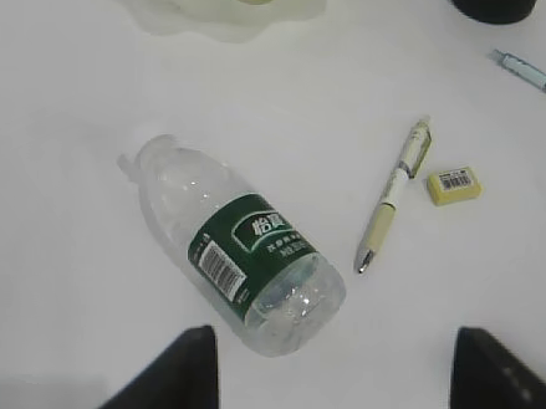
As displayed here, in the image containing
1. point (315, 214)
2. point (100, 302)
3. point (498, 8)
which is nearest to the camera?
point (100, 302)

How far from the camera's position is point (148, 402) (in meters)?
0.089

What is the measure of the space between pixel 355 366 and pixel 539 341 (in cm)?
11.6

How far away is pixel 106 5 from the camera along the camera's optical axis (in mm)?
532

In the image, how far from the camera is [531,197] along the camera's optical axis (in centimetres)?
42.6

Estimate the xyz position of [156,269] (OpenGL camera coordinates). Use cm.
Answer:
(-7.3, -4.1, -39.2)

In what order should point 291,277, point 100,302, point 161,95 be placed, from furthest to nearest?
point 161,95, point 100,302, point 291,277

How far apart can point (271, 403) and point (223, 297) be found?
6.5 cm

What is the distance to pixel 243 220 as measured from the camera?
0.347 metres

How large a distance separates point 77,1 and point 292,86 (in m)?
0.201

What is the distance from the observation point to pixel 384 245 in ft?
1.322

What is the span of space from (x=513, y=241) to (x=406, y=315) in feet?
0.316

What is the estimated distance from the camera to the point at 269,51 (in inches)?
19.89

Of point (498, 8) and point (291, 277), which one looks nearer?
point (291, 277)

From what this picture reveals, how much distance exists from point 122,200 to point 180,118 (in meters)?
0.081

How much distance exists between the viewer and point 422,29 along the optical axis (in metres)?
0.524

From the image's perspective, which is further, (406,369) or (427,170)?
(427,170)

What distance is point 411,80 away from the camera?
49.0cm

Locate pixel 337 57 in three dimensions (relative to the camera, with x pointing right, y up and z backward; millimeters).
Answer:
(53, 121, -502)

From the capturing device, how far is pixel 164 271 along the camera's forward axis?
39.1 cm

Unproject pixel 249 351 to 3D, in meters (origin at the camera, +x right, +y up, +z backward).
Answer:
(-0.014, -0.086, -0.362)

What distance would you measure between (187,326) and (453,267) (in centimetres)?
17.3

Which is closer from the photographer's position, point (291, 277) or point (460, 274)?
point (291, 277)
